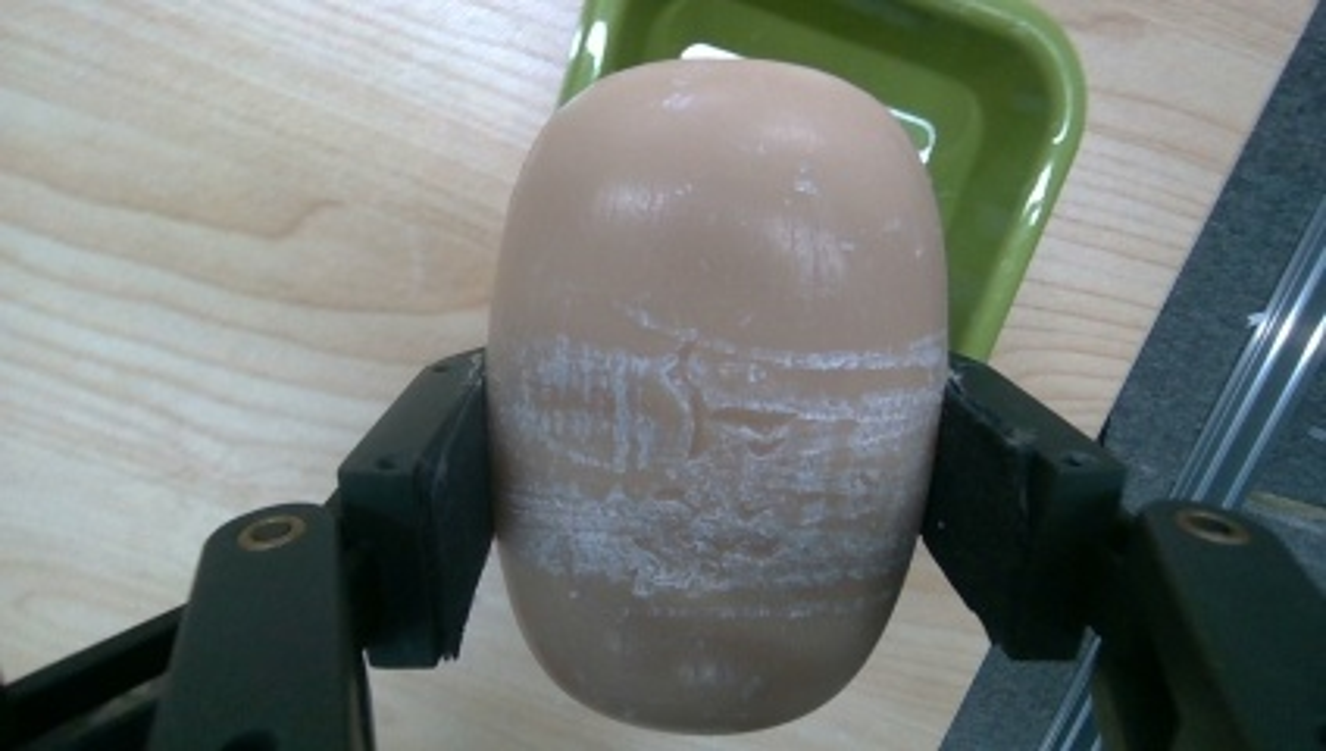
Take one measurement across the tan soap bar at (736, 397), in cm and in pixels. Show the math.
Real size ~ 5.5 cm
Endpoints: (489, 397), (939, 397)
Apparent size = 939 - 489 = 450 px
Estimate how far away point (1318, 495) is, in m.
0.930
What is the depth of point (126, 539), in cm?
17.8
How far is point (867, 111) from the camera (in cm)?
7.5
